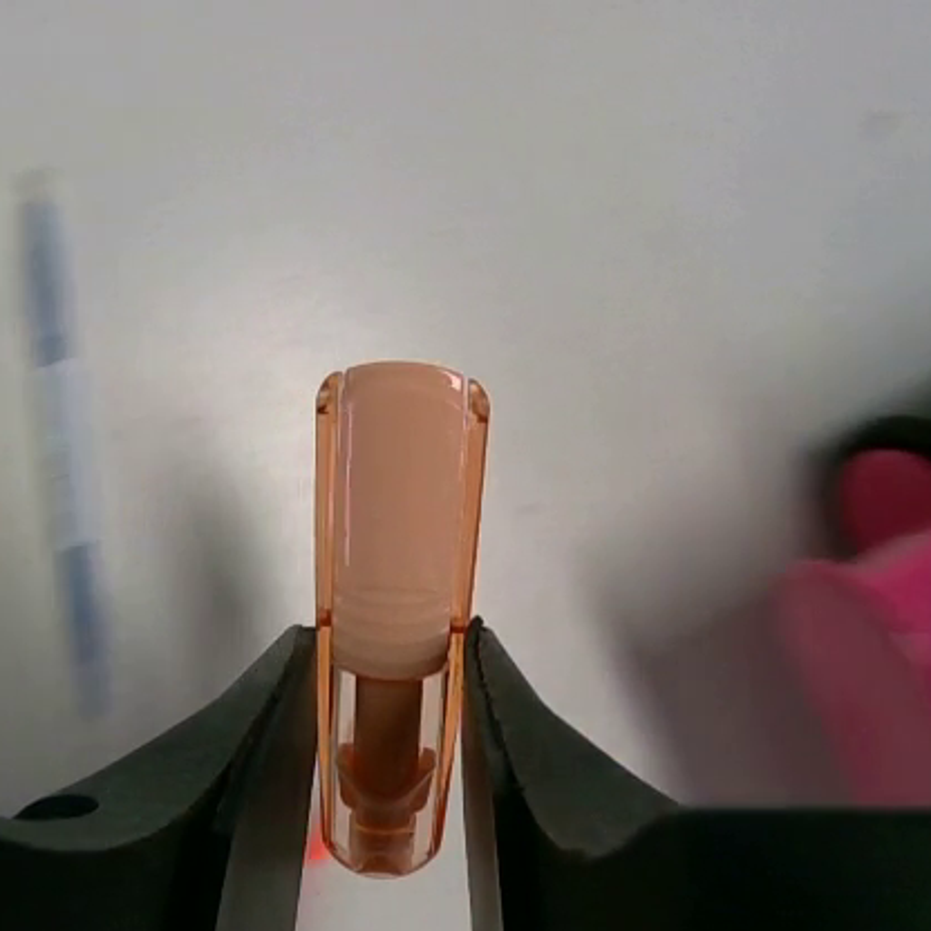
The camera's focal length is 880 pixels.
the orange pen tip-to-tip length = 0.082 m
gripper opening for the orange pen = 0.024 m
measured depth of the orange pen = 0.131 m
